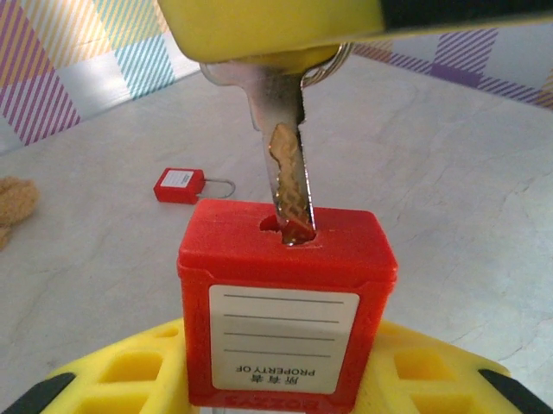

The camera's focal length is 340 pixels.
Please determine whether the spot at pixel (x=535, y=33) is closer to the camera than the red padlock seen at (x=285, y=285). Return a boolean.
false

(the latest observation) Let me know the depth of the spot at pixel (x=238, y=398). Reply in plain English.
Maybe 74mm.

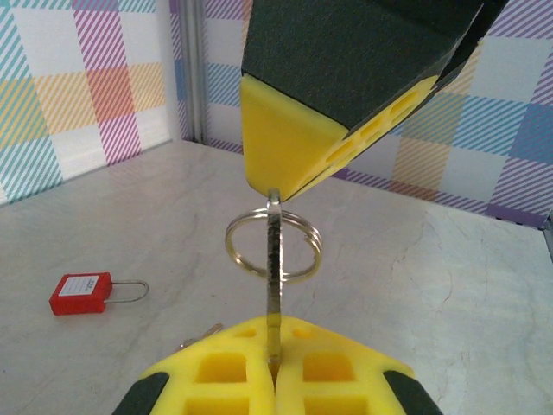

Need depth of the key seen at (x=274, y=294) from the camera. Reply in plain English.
It's 70mm away.

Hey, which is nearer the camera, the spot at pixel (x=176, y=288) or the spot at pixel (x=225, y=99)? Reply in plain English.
Pretty sure it's the spot at pixel (x=176, y=288).

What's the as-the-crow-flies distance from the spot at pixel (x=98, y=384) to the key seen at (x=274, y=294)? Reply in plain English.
They're about 267mm apart.

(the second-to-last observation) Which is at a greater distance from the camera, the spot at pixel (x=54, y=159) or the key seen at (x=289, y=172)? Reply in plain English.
The spot at pixel (x=54, y=159) lies farther out.

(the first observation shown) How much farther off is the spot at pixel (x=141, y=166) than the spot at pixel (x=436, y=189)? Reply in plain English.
by 66mm

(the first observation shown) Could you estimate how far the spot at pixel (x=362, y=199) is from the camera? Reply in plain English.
The camera is 359mm from the spot at pixel (x=362, y=199).

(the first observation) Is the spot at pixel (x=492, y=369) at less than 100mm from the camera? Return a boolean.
true

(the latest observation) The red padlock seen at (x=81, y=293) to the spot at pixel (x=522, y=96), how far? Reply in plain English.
I get 658mm.

